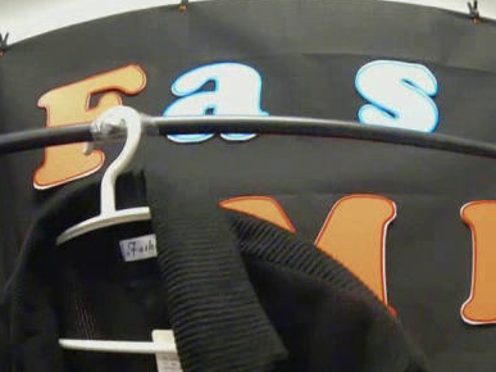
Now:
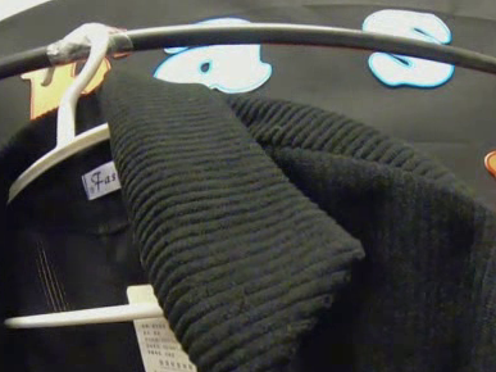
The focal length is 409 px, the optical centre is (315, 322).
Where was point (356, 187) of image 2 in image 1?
[305, 293]
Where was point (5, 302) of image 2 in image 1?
[58, 327]
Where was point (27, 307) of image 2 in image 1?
[71, 331]
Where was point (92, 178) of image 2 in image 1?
[128, 246]
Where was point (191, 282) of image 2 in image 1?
[202, 357]
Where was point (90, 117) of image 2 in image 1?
[127, 196]
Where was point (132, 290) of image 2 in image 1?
[156, 332]
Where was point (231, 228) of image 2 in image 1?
[228, 318]
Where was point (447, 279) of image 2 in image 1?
[354, 350]
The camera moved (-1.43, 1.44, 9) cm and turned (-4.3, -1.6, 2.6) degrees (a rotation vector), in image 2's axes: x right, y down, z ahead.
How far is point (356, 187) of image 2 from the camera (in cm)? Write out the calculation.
In image 1: (305, 293)
Lens distortion: too large to triangulate
Depth by eye ≈ 12.4 cm
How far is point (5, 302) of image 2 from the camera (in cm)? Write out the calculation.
In image 1: (58, 327)
Lens distortion: too large to triangulate
Depth by eye ≈ 21.0 cm
